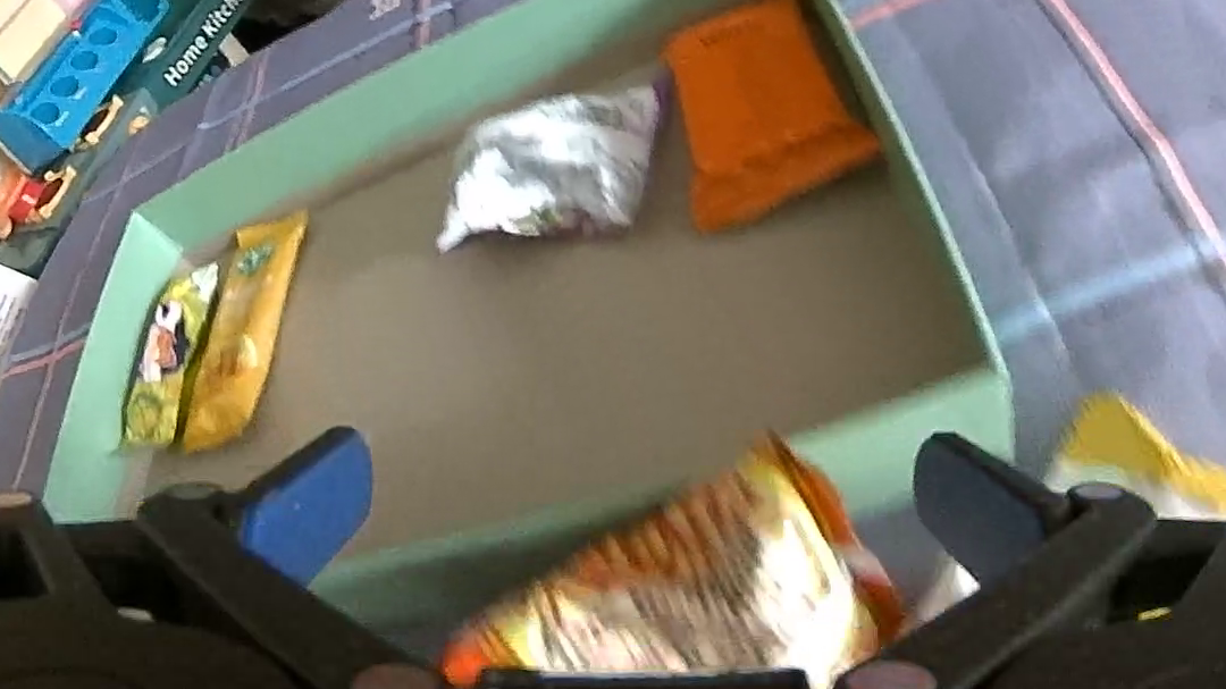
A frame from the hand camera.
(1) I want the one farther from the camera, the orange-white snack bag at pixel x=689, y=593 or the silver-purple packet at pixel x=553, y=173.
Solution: silver-purple packet
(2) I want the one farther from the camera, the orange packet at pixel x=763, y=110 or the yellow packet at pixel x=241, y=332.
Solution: yellow packet
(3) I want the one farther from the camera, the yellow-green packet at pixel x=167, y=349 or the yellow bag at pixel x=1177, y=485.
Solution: yellow-green packet
